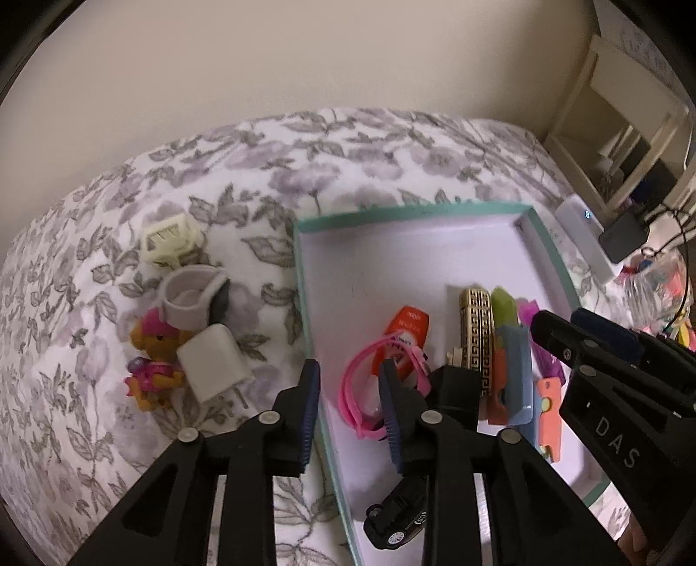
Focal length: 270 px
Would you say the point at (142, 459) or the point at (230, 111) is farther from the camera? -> the point at (230, 111)
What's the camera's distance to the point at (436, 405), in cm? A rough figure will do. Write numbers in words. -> thirteen centimetres
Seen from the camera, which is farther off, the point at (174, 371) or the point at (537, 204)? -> the point at (537, 204)
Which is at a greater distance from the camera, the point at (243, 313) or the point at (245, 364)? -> the point at (243, 313)
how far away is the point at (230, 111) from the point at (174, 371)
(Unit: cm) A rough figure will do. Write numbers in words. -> thirty-five centimetres
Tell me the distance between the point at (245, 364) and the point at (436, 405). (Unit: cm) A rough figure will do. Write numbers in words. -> twelve centimetres
